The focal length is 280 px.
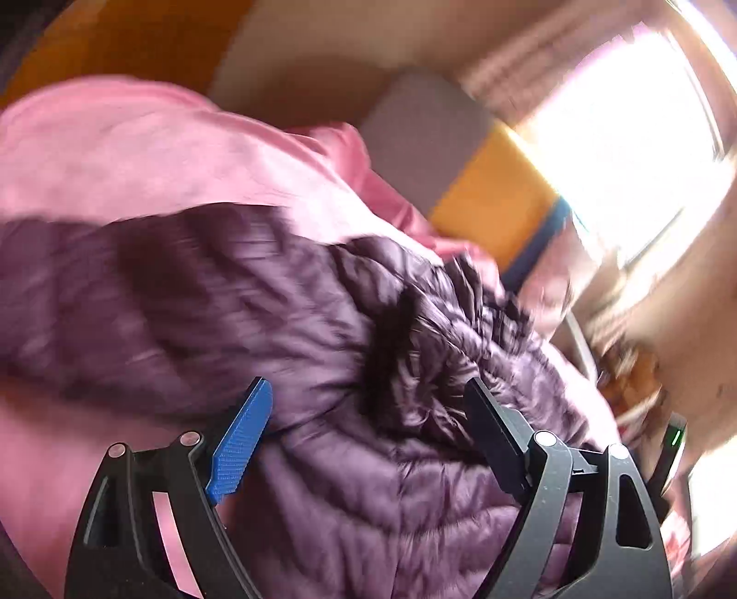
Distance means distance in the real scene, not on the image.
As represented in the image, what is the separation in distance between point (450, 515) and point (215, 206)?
27.8 cm

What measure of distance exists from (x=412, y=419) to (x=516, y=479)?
0.396 ft

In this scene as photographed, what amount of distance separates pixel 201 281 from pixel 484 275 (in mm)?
889

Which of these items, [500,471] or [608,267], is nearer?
[500,471]

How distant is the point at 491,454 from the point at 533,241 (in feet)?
3.563

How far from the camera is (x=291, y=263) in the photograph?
192 mm

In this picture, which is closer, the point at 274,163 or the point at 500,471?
the point at 500,471

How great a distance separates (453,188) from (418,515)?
0.913 meters

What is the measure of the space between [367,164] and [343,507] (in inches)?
32.96

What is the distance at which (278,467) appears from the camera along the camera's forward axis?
0.427 ft

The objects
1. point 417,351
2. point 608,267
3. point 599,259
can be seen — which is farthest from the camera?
point 608,267

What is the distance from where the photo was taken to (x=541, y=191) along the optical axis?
846mm

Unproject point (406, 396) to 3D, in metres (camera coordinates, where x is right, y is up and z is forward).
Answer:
(0.026, -0.059, 0.188)

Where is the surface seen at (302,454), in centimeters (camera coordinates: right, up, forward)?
(-3.6, -7.9, 13.9)

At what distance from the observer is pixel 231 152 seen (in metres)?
0.291

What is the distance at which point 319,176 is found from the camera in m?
0.383

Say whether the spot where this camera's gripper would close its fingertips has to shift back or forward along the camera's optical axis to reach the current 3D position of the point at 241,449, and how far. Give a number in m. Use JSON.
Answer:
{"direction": "back", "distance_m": 0.051}

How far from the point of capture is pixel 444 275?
31.0cm

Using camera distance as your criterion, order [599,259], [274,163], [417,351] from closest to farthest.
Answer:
1. [417,351]
2. [274,163]
3. [599,259]

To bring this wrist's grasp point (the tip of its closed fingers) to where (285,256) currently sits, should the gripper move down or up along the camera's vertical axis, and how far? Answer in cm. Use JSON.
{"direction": "up", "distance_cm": 7.2}

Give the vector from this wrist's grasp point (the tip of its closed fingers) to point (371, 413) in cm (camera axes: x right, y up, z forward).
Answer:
(0.2, -3.5, 5.4)

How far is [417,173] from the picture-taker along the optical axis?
2.700 feet

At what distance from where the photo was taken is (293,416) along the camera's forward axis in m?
0.149

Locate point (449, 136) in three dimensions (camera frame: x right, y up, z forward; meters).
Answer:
(0.256, 0.549, 0.760)

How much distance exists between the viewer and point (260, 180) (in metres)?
0.290

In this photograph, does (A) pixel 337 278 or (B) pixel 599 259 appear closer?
(A) pixel 337 278

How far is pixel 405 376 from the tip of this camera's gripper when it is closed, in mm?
69
